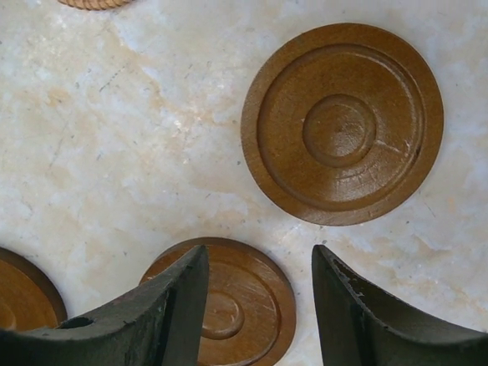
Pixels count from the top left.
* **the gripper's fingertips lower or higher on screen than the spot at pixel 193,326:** higher
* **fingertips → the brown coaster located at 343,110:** 9.7 centimeters
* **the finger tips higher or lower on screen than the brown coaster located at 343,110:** lower
